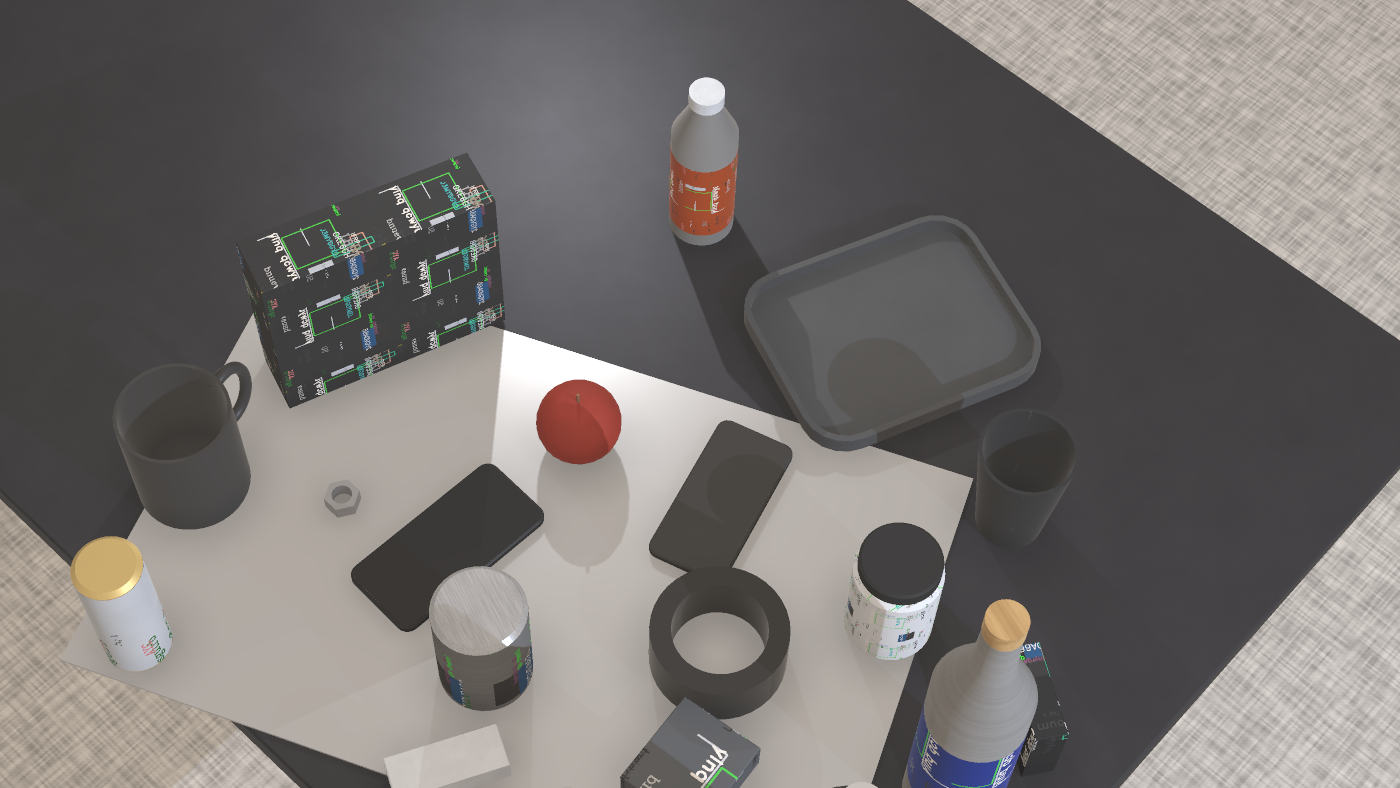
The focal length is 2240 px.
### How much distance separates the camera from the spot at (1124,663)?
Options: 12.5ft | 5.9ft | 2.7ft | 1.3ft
5.9ft

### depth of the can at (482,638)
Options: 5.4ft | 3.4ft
5.4ft

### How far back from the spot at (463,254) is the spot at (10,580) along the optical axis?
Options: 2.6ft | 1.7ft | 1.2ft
2.6ft

